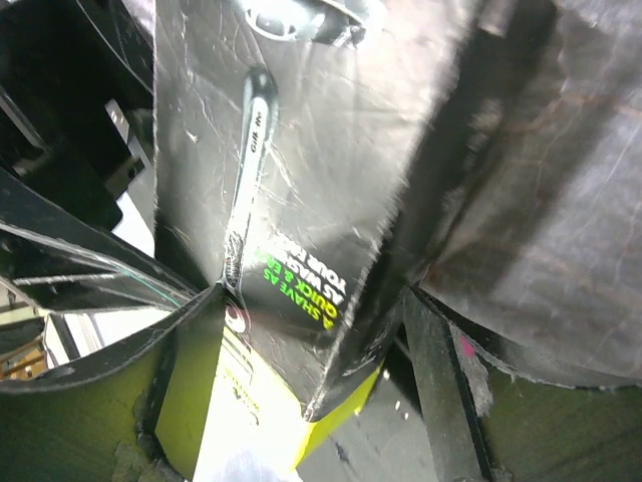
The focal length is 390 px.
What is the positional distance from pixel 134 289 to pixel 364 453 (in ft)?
0.446

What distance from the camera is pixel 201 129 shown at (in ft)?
0.420

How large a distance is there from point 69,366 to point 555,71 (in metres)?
0.142

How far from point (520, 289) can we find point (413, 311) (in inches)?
1.40

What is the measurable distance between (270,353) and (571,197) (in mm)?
111

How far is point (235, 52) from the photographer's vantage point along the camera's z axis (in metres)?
0.108

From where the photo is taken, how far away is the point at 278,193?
0.380 feet

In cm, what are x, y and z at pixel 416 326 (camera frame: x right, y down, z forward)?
(3.2, 2.8, 13.1)

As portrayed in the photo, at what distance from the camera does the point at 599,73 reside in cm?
10.4

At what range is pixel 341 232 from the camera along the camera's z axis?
0.106 metres

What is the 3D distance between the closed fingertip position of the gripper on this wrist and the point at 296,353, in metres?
0.024

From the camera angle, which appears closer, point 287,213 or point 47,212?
point 287,213

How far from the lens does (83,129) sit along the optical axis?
0.179 m

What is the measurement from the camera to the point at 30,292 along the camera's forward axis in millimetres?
164

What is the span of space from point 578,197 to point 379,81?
70 millimetres

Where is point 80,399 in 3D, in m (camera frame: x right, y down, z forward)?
(-0.036, 0.024, 0.058)

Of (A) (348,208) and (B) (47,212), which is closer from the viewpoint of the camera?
(A) (348,208)

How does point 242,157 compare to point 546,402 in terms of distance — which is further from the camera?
point 242,157

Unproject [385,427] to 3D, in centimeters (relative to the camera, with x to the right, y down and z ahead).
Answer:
(3.1, 8.7, 18.3)

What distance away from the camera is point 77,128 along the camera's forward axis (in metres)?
0.175

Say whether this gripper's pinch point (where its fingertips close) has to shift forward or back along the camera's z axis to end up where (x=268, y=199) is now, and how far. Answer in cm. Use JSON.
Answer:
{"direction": "back", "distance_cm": 3.0}

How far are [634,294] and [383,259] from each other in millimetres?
71

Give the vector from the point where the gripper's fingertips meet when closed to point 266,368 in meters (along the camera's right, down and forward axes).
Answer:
(-0.018, 0.027, 0.001)

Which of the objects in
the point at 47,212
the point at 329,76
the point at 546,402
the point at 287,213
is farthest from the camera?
the point at 47,212

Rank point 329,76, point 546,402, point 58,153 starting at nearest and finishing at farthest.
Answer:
point 546,402, point 329,76, point 58,153

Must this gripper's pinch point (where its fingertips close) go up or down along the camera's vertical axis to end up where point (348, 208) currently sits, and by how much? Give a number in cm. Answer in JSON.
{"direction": "up", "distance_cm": 3.0}

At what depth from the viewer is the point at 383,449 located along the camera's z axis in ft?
0.612
